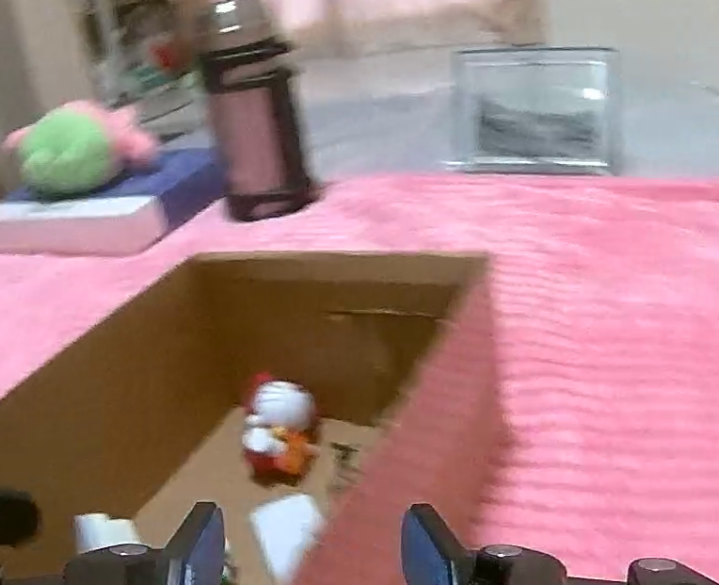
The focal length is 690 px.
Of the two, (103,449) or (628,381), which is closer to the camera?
(103,449)

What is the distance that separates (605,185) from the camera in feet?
2.546

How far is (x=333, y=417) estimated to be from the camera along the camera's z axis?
479 mm

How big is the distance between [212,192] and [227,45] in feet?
0.813

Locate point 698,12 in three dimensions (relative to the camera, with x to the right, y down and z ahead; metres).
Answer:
(0.667, -0.554, 1.198)

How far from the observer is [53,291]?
0.787 meters

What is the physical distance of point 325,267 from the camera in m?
0.425

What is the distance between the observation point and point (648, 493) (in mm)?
362

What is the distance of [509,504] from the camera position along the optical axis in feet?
1.247

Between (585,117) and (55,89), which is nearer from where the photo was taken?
(585,117)

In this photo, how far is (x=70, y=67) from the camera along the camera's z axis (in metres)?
2.012

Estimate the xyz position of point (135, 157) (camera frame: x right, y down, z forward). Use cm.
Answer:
(-31.7, -19.6, 96.7)

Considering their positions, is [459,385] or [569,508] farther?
[569,508]

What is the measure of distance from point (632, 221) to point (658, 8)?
31.54 inches

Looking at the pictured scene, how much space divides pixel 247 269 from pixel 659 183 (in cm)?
53.9

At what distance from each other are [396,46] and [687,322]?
6.191 feet

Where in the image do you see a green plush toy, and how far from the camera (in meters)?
(75, 156), 0.910 meters

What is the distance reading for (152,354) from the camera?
1.446 ft
